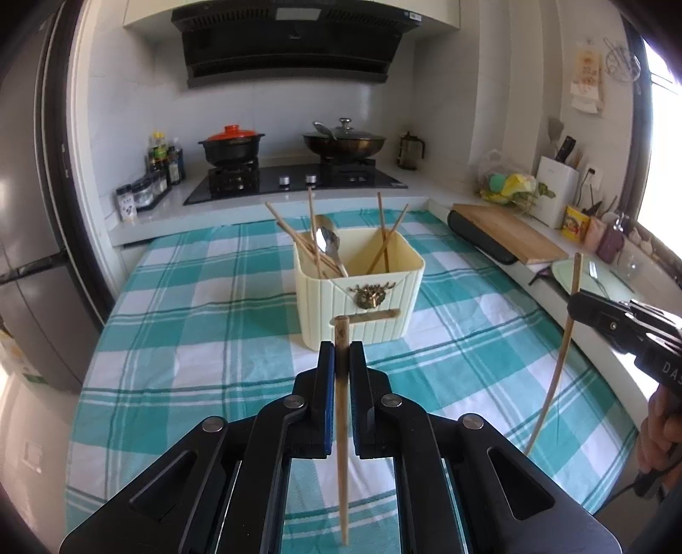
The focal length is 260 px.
Weighing the spot at 237,258 against the spot at 267,393 for camera distance, the nearer is the spot at 267,393.
The spot at 449,332 appears at a camera distance of 395 mm.
Of the spot at 310,478 and the spot at 518,153, the lower depth value goes to the spot at 310,478.
From the lens, the spot at 419,344 is about 376 mm away.
